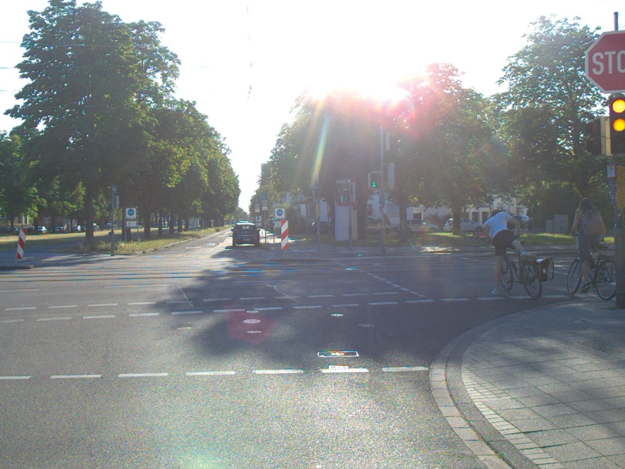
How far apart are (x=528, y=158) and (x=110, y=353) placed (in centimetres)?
3244

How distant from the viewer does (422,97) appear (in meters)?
33.3

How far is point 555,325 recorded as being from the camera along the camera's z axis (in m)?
9.46

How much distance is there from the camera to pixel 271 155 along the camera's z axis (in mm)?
54965

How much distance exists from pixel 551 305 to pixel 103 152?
96.6 ft

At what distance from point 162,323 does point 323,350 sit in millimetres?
3135

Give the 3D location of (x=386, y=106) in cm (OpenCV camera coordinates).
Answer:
(378, -619, 3467)

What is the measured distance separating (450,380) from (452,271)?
1119 cm

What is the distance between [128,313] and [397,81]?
25.3 meters

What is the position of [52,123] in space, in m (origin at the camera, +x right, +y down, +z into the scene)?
(-13.70, -5.56, 35.22)

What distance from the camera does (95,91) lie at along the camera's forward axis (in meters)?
36.7

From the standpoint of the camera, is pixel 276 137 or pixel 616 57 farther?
pixel 276 137

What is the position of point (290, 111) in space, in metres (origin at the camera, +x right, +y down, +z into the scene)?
(-1.55, -8.03, 46.60)

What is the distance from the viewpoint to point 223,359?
773cm

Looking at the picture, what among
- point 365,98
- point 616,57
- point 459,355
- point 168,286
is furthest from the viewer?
point 365,98

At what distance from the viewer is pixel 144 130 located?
37842 mm

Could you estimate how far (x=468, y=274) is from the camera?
1713 cm

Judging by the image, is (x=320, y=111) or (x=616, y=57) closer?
(x=616, y=57)

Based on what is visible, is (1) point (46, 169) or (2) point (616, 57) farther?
(1) point (46, 169)

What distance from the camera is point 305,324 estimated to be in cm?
1008

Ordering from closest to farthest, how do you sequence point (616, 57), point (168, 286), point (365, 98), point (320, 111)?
point (616, 57), point (168, 286), point (365, 98), point (320, 111)

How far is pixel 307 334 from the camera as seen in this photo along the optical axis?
9.34m

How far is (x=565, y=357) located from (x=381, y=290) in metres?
7.06
